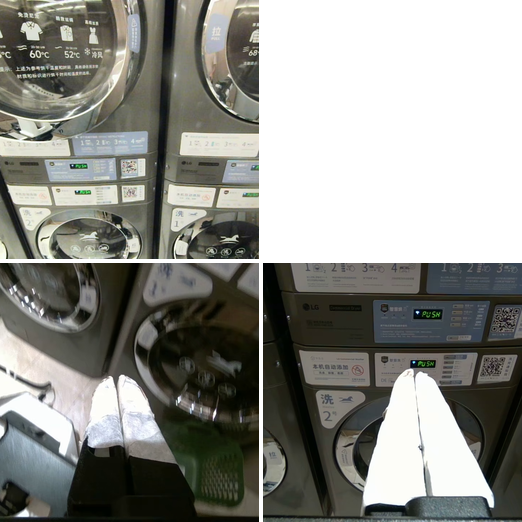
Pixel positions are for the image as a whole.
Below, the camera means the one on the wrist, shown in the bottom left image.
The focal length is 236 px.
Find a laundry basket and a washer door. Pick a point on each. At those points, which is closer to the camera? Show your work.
Laundry basket: pixel (207, 464), depth ~ 112.9 cm
Washer door: pixel (213, 374), depth ~ 73.2 cm
Comparison: 73.2 < 112.9
Answer: washer door
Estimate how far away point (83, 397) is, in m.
1.275
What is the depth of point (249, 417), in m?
0.789
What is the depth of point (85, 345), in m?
1.055
